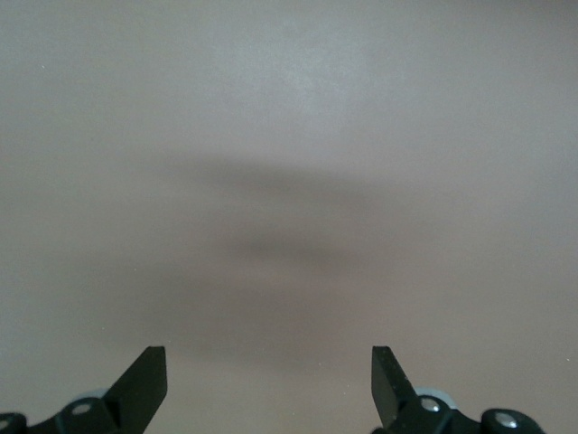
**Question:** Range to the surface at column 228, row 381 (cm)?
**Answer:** Around 55.5 cm.

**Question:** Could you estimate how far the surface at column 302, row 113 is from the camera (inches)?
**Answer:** Around 17.4 in.

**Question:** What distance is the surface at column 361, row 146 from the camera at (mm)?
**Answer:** Around 452 mm.

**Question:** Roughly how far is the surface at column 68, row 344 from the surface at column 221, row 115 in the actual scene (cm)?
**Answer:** Around 43.1 cm.

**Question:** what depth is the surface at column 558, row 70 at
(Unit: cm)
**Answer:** Around 42.1 cm.

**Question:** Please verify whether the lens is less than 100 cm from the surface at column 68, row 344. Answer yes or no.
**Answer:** Yes.

